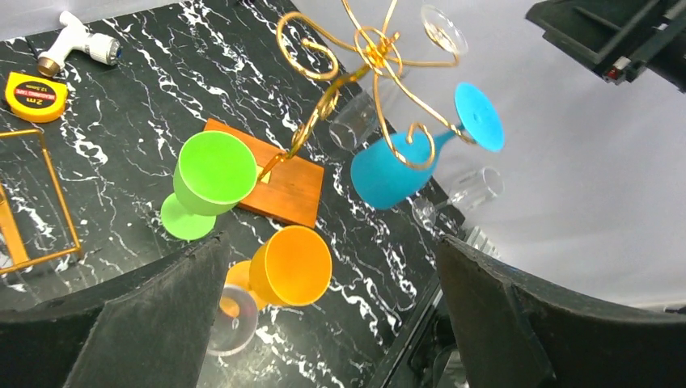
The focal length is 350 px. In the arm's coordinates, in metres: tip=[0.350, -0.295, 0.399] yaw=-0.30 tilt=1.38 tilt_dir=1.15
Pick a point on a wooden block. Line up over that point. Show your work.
Wooden block: at (281, 198)
Going straight down, the gripper lands at: (172, 325)
Offset right in the image ≈ 0.124 m
Offset up in the image ≈ 0.201 m
Image right, in the arm's axes = (cos(yaw), sin(yaw)) = (cos(-0.30), sin(-0.30)) = (0.955, -0.296)
Image up, in the arm's axes = (-sin(yaw), cos(yaw)) = (0.296, 0.955)
Move = offset right × image right + offset up × image up = 0.124 × (0.955, -0.296) + 0.201 × (0.296, 0.955) = (0.178, 0.155) m
Goal = tip + move = (0.350, -0.295) + (0.178, 0.155) = (0.528, -0.140) m
Length of the move = √(0.178² + 0.155²) = 0.236 m
Lined up before moving (within 0.02 m)? 0.236 ≥ 0.02, so no
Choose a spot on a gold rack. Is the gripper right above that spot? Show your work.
Gold rack: at (22, 262)
Going straight down, the gripper lands at: (172, 325)
Offset right in the image ≈ -0.157 m
Offset up in the image ≈ 0.045 m
Image right, in the arm's axes = (cos(yaw), sin(yaw)) = (cos(-0.30), sin(-0.30)) = (0.955, -0.296)
Image up, in the arm's axes = (-sin(yaw), cos(yaw)) = (0.296, 0.955)
Move = offset right × image right + offset up × image up = -0.157 × (0.955, -0.296) + 0.045 × (0.296, 0.955) = (-0.137, 0.089) m
Goal = tip + move = (0.350, -0.295) + (-0.137, 0.089) = (0.213, -0.206) m
Length of the move = √((-0.137)² + 0.089²) = 0.163 m
Lined up (within 0.02 m)? 0.163 ≥ 0.02, so no
